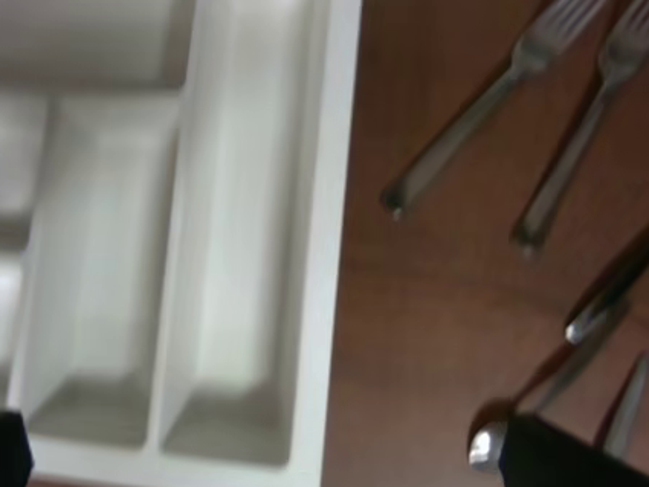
Would the fingertips undershoot the fork at (564, 19) if the gripper advanced 20 inches?
A: Yes
B: No
=> B
To line up with the fork at (564, 19), should the gripper sidestep left or right?
A: right
B: left
=> A
